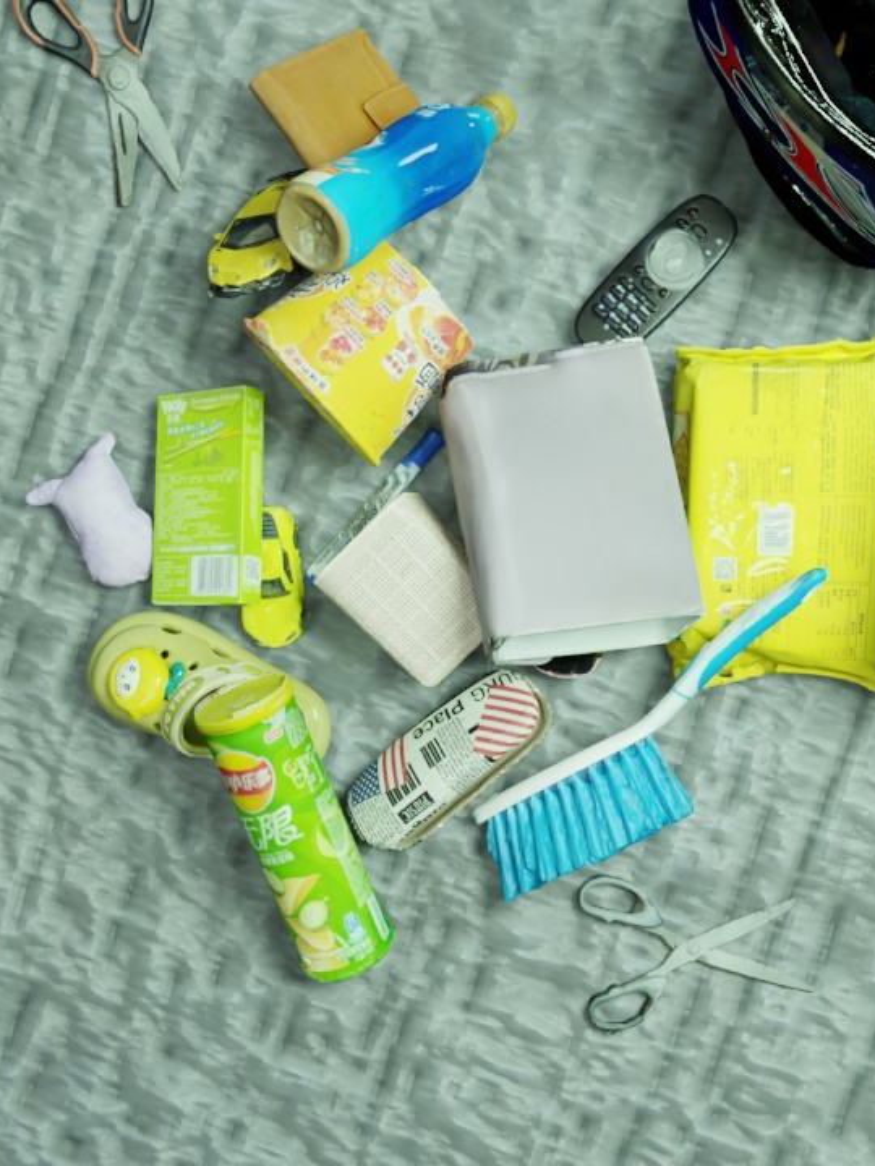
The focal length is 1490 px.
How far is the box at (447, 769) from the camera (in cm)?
104.7
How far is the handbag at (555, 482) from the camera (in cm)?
99.1
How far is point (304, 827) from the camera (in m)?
1.004
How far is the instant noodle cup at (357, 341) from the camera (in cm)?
102.8
